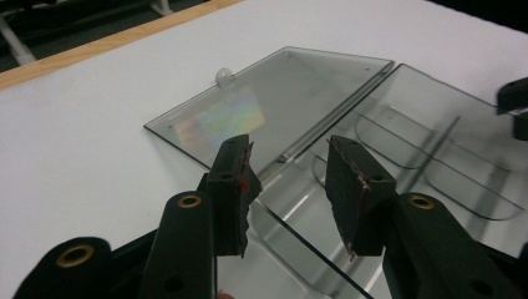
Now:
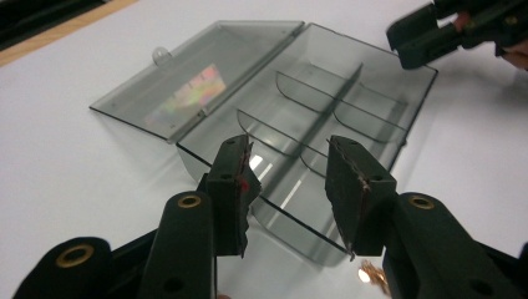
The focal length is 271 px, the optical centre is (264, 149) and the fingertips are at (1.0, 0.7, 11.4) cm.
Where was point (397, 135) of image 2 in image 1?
[505, 210]
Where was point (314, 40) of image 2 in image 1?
[400, 82]
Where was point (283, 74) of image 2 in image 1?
[363, 116]
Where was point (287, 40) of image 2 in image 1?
[373, 80]
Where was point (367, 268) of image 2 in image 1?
out of view
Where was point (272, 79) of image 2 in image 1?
[352, 122]
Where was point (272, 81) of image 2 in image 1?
[351, 124]
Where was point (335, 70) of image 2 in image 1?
[418, 118]
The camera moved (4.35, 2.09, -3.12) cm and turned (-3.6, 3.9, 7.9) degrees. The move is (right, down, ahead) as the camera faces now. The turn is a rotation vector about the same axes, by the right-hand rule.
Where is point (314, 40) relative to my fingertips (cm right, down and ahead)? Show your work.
In image 1: (400, 82)
Lens distortion: small
With the camera's turn undone = (400, 82) rotated by (3.6, -3.9, -7.9) degrees = (369, 49)
Disparity in x = 369 − 314 = 55 px
Pixels from centre = 369 − 264 = 105 px
Depth = (focal length × move right − pixels from centre × move ahead) / disparity = (271 × 4.35 − 105 × (-3.12)) / 55 = (1178.85 − (-327.6)) / 55 = 1506.45 / 55 = 27.4 cm
Right of the camera = (x − centre x) × depth / focal length = (314 − 264) × 27.4 / 271 = 5.1 cm
Down from the camera = (y − centre y) × depth / focal length = (40 − 149) × 27.4 / 271 = -11.0 cm
Offset = (right, down, depth) − fingertips = (5.1, -11.0, 27.4) − (1.0, 0.7, 11.4) = (4.1, -11.7, 16.0) cm
Between the fingers? no
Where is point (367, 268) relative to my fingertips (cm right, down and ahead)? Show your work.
In image 1: out of view, so can't triangulate
Estimated depth ≈ 17.4 cm
Right of the camera = (x − centre x) × depth / focal length = (367 − 264) × 17.4 / 271 = 6.6 cm
Down from the camera = (y − centre y) × depth / focal length = (268 − 149) × 17.4 / 271 = 7.6 cm
Offset = (right, down, depth) − fingertips = (6.6, 7.6, 17.4) − (1.0, 0.7, 11.4) = (5.6, 6.9, 6.0) cm
Between the fingers? no
